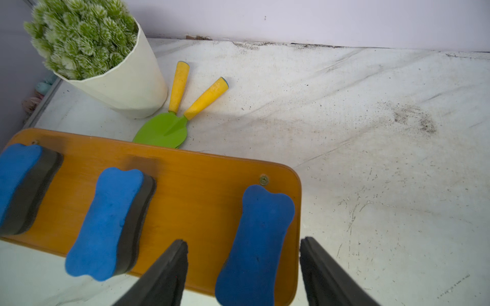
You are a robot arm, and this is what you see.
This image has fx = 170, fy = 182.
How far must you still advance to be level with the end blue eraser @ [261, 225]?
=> roughly 1.9 centimeters
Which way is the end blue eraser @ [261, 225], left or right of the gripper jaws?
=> right
